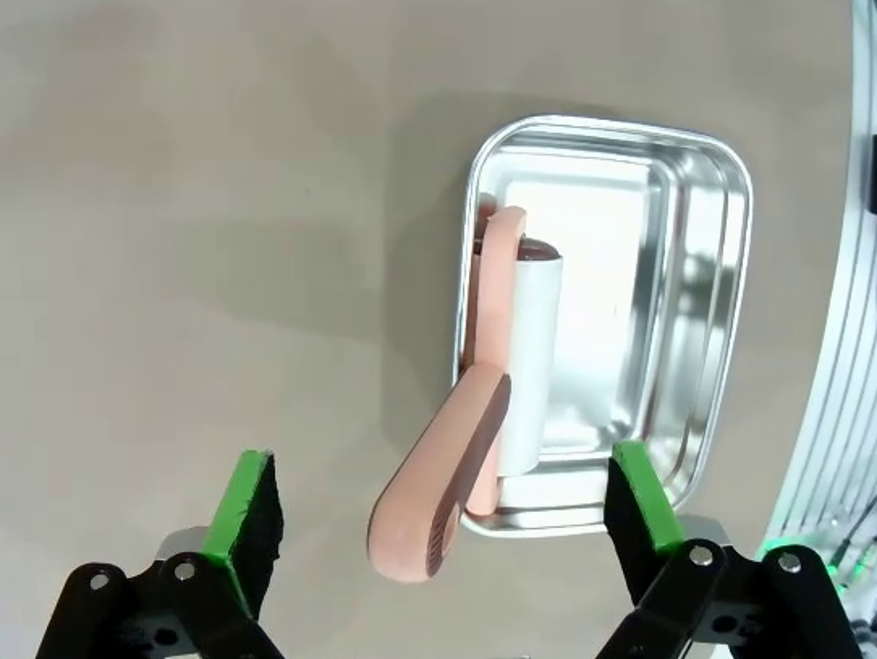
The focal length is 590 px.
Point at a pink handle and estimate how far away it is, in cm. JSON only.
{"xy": [436, 501], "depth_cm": 13.6}
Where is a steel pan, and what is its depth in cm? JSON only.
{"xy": [680, 321], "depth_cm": 28.0}
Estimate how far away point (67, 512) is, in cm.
29.1
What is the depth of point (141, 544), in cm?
30.0
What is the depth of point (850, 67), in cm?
27.2
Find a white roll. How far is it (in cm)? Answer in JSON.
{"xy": [529, 361], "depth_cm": 24.6}
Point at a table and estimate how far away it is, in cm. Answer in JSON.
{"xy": [162, 225], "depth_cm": 25.8}
